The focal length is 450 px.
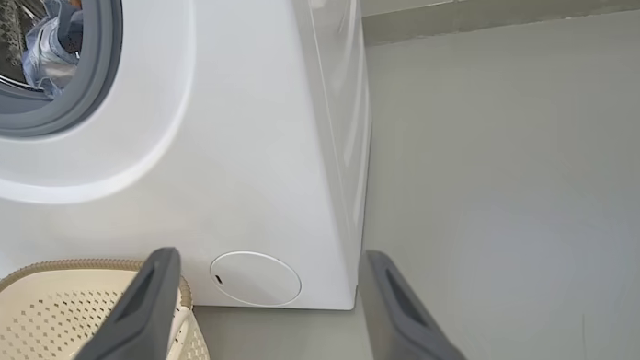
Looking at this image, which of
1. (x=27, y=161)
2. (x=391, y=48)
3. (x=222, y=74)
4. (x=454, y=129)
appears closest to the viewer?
(x=222, y=74)

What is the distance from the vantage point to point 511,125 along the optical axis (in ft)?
2.458

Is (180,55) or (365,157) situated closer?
(180,55)

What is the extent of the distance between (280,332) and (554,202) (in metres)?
0.378

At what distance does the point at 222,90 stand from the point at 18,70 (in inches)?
11.73

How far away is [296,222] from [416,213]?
0.259 metres

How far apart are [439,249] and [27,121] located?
1.580ft

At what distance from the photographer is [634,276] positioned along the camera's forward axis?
1.667 ft

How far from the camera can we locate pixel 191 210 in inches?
16.82

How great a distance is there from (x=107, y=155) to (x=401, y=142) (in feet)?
1.587

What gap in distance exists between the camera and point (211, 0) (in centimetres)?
29.1

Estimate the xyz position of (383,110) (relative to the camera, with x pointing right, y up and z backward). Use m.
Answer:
(0.112, 0.124, -0.846)

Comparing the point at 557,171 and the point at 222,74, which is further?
the point at 557,171

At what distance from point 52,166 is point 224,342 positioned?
0.276 m

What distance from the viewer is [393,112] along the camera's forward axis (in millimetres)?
834

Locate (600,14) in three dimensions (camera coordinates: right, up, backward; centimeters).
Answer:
(54.8, 32.6, -96.7)

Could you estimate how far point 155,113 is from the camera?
0.374m

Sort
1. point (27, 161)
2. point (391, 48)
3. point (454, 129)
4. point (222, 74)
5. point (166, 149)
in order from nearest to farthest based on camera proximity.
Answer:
1. point (222, 74)
2. point (166, 149)
3. point (27, 161)
4. point (454, 129)
5. point (391, 48)

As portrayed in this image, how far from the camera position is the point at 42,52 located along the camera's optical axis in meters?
0.417

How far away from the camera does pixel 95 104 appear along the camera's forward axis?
1.257ft

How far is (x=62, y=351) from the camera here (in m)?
0.537

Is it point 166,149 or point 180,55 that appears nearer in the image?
point 180,55

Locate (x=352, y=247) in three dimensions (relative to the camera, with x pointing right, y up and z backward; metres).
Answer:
(0.032, -0.069, -0.476)
